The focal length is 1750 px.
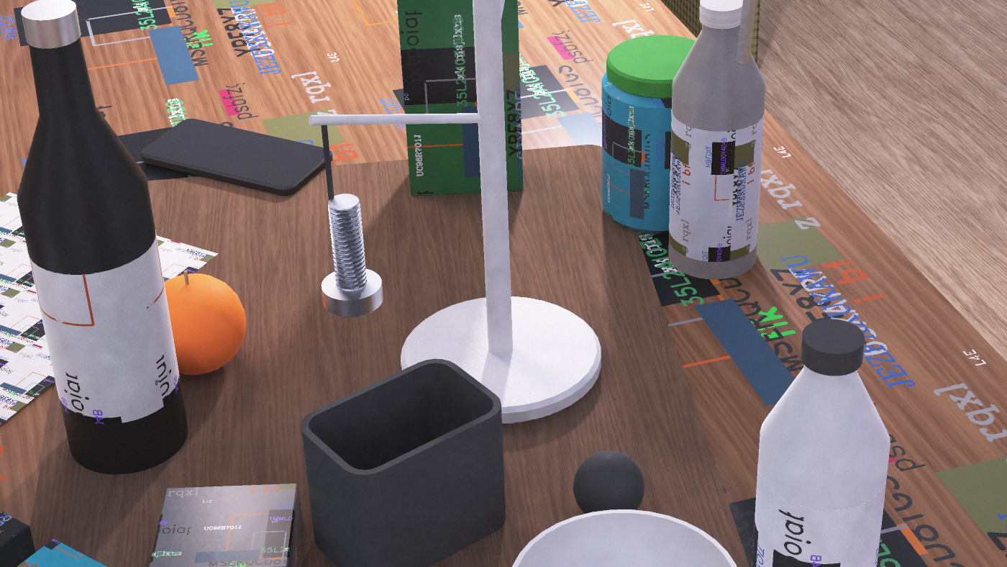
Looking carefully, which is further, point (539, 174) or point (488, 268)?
point (539, 174)

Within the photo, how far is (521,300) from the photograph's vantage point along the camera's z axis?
48.57 inches

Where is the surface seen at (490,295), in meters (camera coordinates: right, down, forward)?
(-0.009, 0.008, 1.153)

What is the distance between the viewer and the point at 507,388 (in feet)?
3.76

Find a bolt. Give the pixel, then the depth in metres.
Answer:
(350, 272), 1.086 metres

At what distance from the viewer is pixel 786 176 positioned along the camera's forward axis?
1.40 meters

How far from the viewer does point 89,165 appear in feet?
3.29

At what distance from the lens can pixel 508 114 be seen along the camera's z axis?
4.436ft

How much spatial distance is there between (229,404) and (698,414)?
0.31m

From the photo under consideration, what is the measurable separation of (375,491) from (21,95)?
0.75 metres

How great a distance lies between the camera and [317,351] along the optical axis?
1.21 m

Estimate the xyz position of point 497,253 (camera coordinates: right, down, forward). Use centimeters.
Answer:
(-0.4, -1.9, 113.4)

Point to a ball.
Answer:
(608,483)

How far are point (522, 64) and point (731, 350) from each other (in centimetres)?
47.6

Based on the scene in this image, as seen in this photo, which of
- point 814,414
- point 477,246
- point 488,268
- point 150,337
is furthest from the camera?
point 477,246

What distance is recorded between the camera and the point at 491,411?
1008 millimetres

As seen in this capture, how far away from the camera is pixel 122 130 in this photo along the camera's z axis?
150.3 centimetres

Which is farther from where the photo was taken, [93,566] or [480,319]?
[480,319]

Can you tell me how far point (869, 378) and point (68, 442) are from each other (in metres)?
0.53
